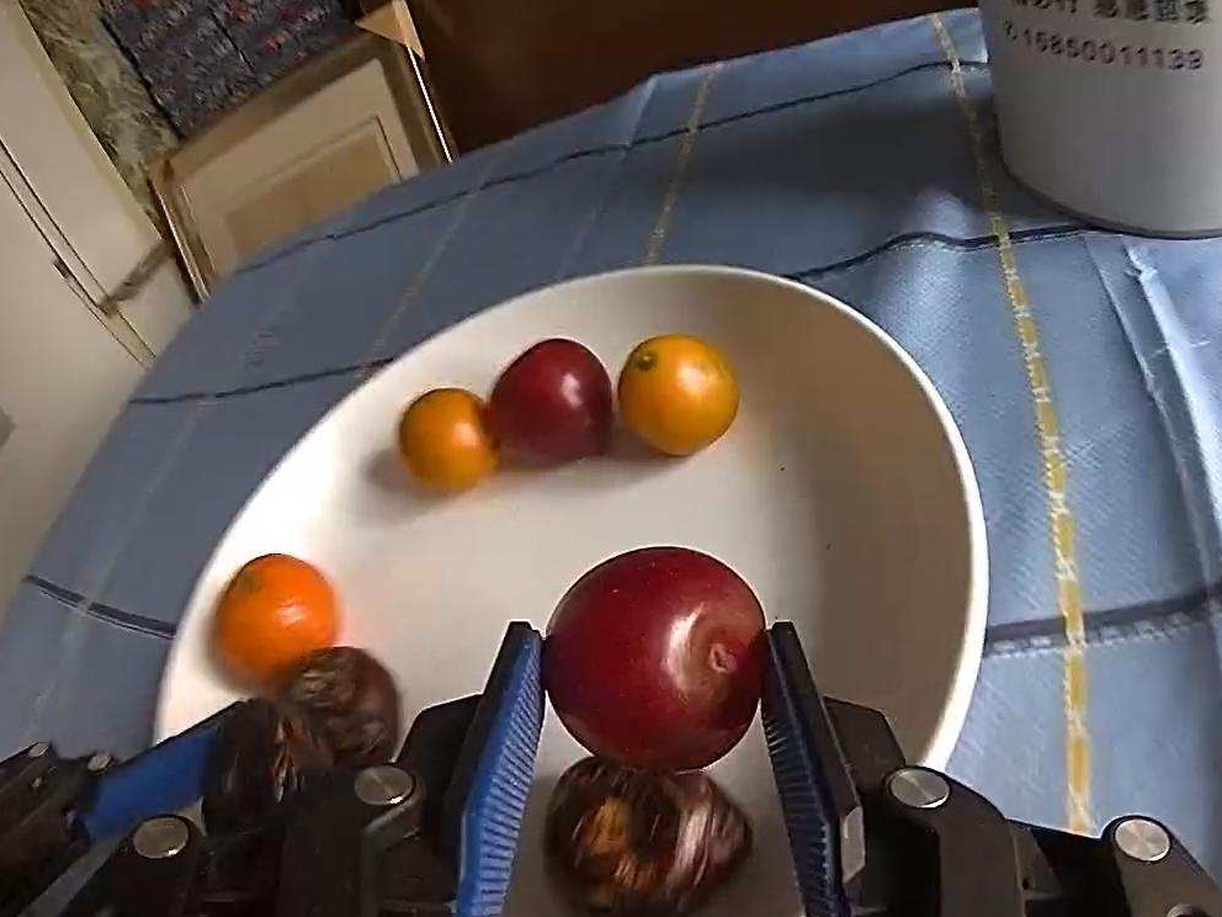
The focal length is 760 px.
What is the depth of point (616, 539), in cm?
22.7
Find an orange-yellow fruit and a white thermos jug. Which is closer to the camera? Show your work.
Orange-yellow fruit: at (673, 388), depth ≈ 21.9 cm
White thermos jug: at (1165, 5), depth ≈ 16.9 cm
Comparison: 16.9 < 21.9
Closer to the camera: white thermos jug
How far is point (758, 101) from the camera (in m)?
0.41
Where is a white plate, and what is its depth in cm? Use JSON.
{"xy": [837, 494], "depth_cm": 20.2}
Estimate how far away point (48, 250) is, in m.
1.01
